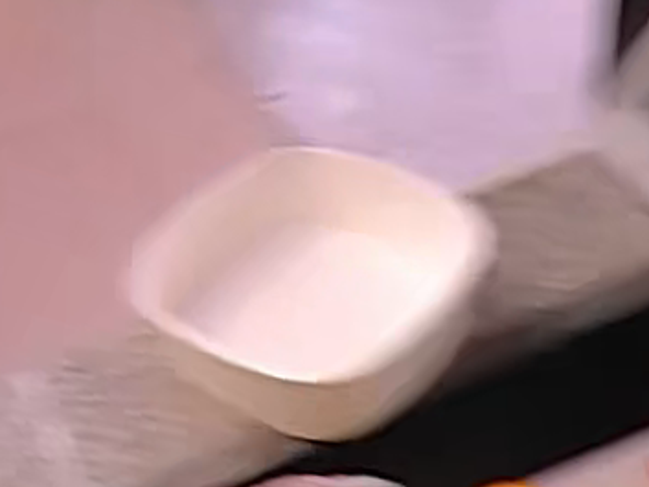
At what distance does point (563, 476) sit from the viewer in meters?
0.665

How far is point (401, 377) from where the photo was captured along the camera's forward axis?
2.306ft

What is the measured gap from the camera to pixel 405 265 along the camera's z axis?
74.5 cm

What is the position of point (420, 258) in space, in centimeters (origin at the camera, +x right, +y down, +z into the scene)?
(5.3, 0.8, 74.2)

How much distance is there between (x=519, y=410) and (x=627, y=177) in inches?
6.52

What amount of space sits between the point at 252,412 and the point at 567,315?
17.7 centimetres

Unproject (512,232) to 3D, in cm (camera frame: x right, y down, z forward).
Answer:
(11.2, -0.6, 79.8)

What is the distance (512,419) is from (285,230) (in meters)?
0.169

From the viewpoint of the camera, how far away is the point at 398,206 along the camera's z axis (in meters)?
0.743

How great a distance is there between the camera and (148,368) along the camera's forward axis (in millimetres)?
708

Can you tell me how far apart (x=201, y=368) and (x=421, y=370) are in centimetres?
11.8

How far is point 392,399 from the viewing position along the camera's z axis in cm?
69.3

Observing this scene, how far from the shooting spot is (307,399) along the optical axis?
67.1 cm

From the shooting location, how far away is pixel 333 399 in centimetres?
68.0

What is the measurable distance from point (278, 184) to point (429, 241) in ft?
0.310

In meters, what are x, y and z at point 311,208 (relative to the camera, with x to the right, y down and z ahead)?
(-0.008, -0.020, 0.761)

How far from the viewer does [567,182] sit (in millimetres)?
806

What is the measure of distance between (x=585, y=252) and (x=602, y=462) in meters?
0.141
